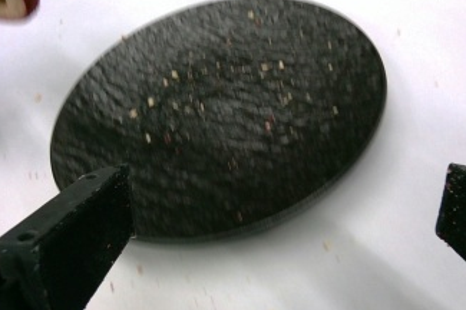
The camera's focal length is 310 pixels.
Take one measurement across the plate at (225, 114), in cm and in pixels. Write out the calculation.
Physical size: about 19.7 cm
Edge pixels: (52, 170), (383, 68)
Size in the image = sqrt((383 - 52)^2 + (170 - 68)^2) = 346 px
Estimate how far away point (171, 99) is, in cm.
21.4
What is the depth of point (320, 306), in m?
0.130
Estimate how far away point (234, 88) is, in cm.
20.9
